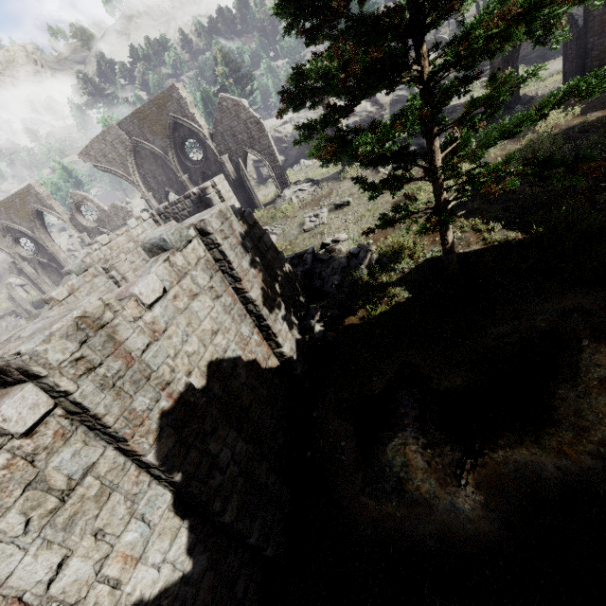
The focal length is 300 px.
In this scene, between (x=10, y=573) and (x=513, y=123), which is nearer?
(x=10, y=573)

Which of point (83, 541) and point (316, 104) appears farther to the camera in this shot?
point (316, 104)

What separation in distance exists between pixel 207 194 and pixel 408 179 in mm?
12396

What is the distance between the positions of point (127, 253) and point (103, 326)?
14.3 metres

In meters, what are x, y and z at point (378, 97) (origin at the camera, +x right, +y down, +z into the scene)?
(7.10, -19.43, 28.59)

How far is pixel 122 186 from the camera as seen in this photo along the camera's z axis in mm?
69875

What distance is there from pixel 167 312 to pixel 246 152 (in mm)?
19499

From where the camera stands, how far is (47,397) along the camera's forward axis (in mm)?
3553

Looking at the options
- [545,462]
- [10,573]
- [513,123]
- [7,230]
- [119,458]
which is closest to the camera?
[10,573]

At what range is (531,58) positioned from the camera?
73.5 feet

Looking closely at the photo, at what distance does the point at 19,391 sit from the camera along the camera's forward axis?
3340 mm

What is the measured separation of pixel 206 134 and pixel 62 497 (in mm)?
23091

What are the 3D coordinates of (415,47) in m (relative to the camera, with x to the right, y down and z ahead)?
(2.53, -5.74, 6.82)

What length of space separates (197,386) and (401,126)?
248 inches

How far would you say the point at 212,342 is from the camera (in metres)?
6.50

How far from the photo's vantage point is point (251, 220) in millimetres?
9445

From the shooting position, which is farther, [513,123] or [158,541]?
[513,123]

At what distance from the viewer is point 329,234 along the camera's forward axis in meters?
15.7

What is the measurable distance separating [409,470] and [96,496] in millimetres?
5891

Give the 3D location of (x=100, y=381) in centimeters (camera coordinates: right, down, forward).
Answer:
(-254, 98, 381)

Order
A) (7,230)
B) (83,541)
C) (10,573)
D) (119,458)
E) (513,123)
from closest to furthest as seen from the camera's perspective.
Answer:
1. (10,573)
2. (83,541)
3. (119,458)
4. (513,123)
5. (7,230)

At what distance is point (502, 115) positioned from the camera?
50.0 feet

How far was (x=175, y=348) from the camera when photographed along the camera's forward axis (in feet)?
18.2
